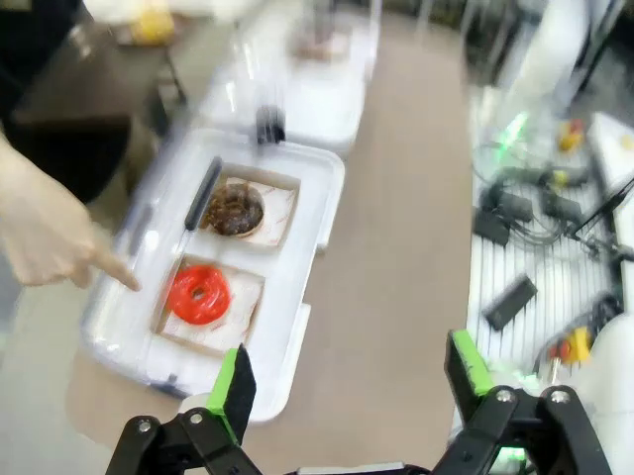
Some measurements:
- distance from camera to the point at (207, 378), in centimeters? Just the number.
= 46.8
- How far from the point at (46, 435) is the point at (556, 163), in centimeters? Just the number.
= 221.3
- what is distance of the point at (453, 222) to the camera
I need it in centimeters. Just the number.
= 60.6
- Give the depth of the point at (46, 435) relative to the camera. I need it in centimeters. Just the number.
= 110.0
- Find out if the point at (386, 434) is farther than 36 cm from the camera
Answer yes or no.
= yes
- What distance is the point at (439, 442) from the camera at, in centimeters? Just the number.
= 45.5
